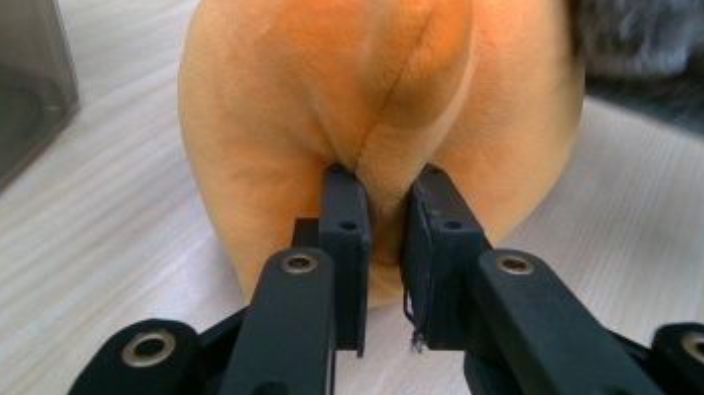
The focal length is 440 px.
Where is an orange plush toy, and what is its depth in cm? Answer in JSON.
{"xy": [380, 85], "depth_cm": 8.4}
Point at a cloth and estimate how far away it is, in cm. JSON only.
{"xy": [660, 25], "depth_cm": 12.3}
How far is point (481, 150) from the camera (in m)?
0.10
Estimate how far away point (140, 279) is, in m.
0.15
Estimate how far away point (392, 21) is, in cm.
7.9
